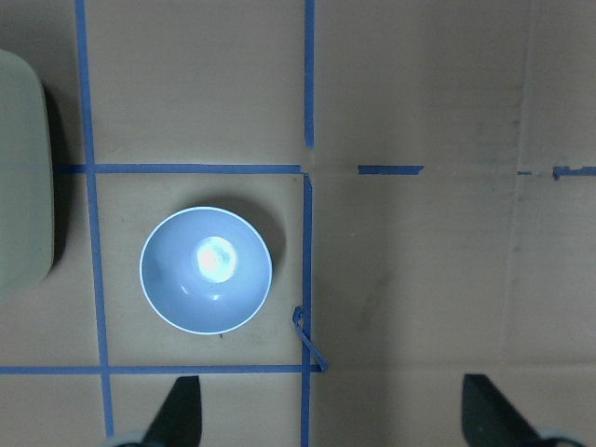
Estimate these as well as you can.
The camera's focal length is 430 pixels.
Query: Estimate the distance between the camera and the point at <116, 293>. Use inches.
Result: 19.5 inches
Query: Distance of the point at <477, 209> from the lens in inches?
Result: 19.2 inches
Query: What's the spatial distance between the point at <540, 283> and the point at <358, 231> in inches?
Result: 8.9 inches
